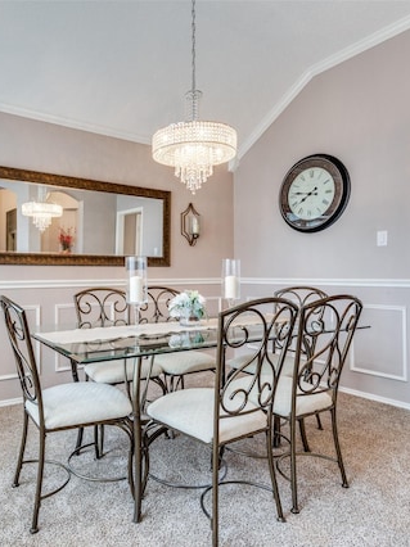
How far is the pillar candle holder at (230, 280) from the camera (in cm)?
242.0
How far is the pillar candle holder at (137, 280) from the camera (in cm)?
216.0
